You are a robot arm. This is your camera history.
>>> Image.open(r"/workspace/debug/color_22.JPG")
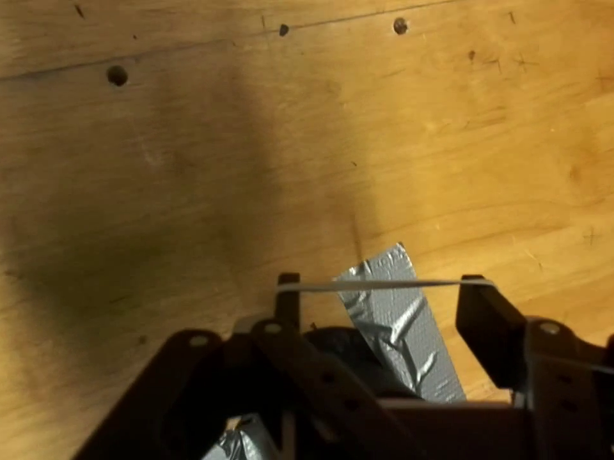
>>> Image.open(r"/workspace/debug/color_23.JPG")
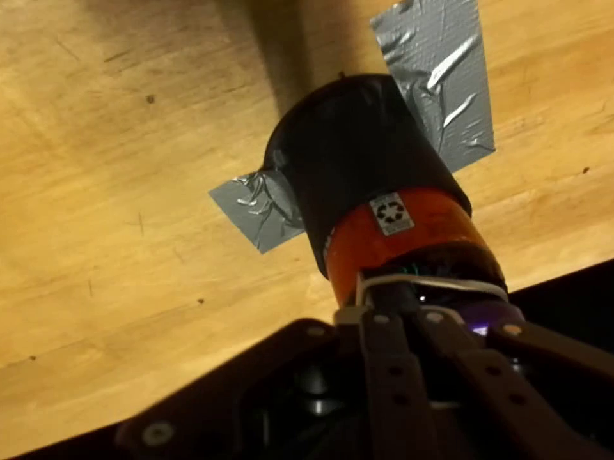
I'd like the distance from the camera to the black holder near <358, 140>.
roughly 8.6in
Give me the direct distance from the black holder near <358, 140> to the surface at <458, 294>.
roughly 3.4in
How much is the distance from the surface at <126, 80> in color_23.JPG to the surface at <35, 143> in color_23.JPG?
roughly 2.2in
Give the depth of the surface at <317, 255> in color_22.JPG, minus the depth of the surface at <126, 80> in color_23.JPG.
2.2in
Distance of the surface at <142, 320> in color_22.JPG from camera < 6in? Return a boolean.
false
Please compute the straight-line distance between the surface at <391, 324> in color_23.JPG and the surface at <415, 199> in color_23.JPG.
roughly 3.4in
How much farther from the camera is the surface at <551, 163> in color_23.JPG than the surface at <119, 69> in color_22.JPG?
3.7in
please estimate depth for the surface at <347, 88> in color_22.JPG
roughly 10.4in
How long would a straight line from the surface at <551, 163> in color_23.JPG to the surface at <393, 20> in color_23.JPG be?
roughly 6.8in
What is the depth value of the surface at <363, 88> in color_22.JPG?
roughly 10.5in
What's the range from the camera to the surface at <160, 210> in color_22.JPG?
roughly 9.4in
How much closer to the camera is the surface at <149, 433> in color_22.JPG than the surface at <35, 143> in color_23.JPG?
5.3in
